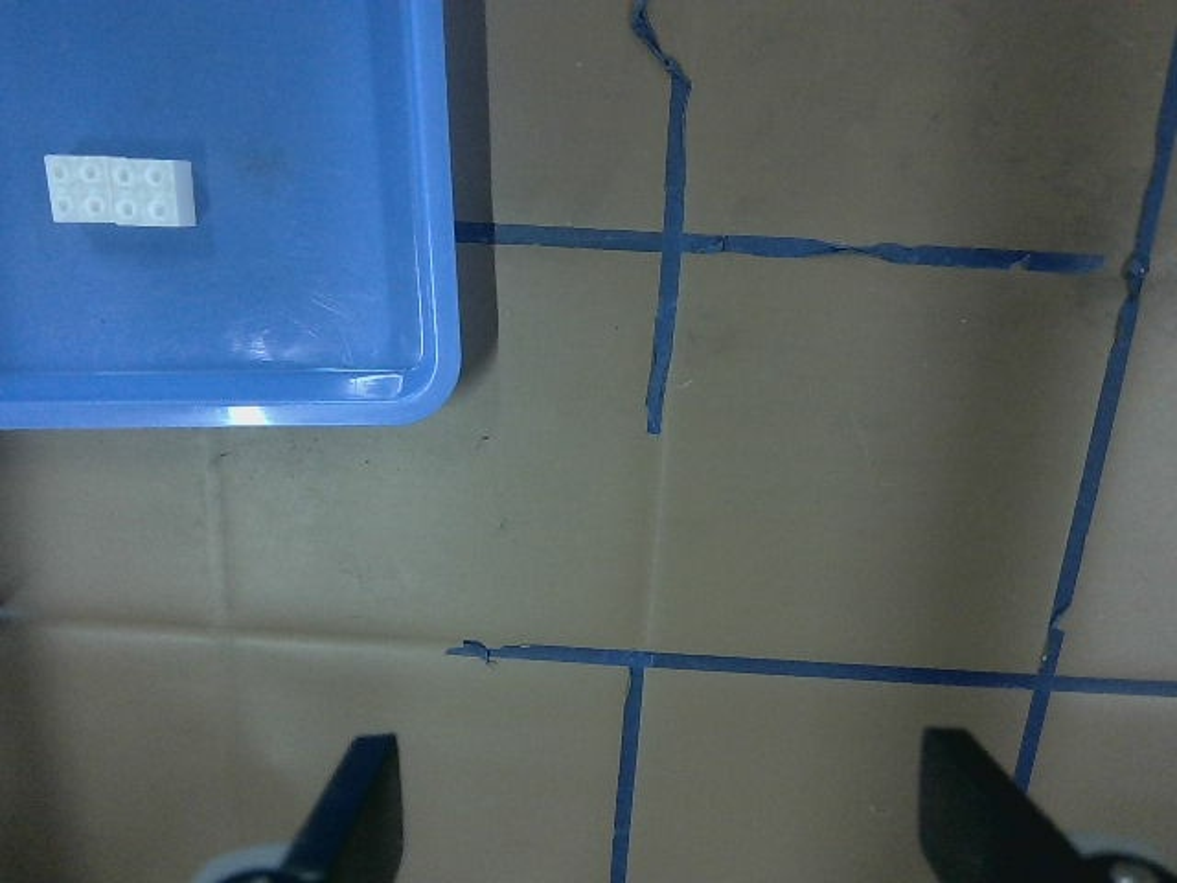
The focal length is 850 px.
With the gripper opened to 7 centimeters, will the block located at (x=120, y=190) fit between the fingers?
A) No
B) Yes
B
